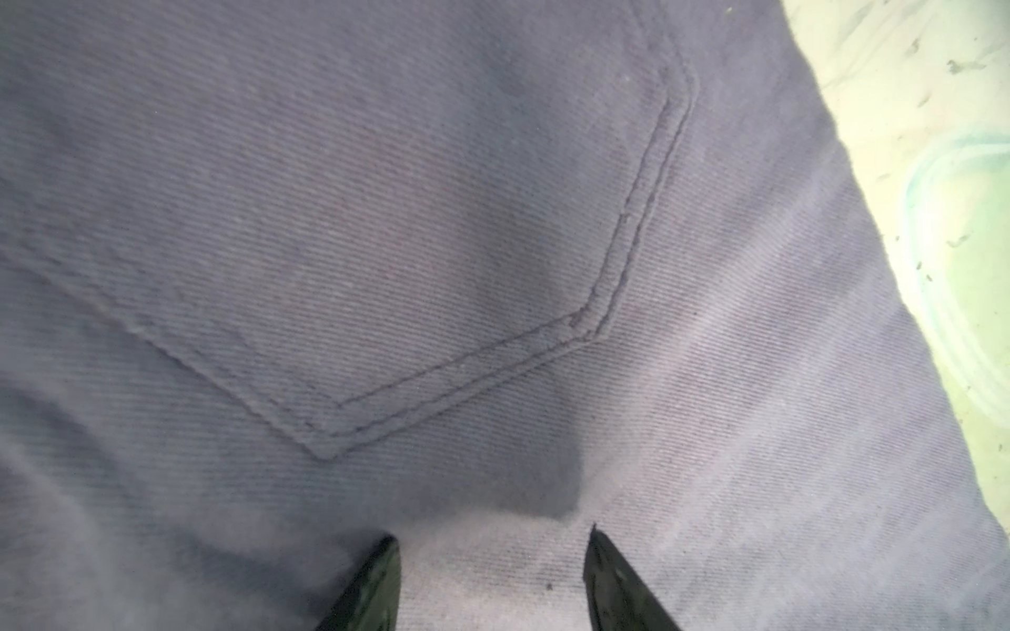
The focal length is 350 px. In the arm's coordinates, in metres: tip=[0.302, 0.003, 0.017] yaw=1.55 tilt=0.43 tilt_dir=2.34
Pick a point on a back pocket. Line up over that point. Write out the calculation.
Back pocket: pixel (438, 273)
Where the gripper would land: (493, 526)
Gap right in the image ≈ -0.013 m
Gap up in the image ≈ 0.064 m
Image right, in the arm's axes = (cos(yaw), sin(yaw)) = (cos(1.55), sin(1.55)) = (0.021, 1.000)
Image up, in the arm's axes = (-sin(yaw), cos(yaw)) = (-1.000, 0.021)
Move = gap right × image right + gap up × image up = -0.013 × (0.021, 1.000) + 0.064 × (-1.000, 0.021) = (-0.064, -0.012) m
New position = tip + move = (0.302, 0.003) + (-0.064, -0.012) = (0.238, -0.009) m
Distance to move = √((-0.064)² + (-0.012)²) = 0.065 m
Lined up before the move (within 0.02 m)? 0.065 ≥ 0.02, so no
